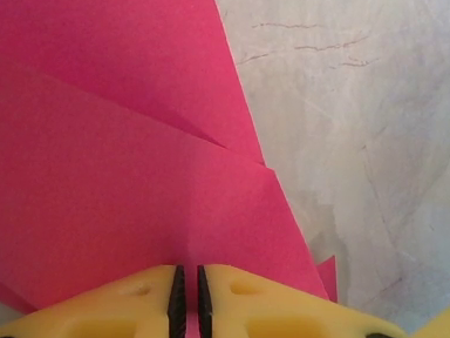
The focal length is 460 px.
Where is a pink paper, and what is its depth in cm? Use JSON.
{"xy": [66, 193], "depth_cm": 7.5}
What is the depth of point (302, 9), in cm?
10.5
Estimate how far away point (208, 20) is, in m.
0.087
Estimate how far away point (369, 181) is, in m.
0.134
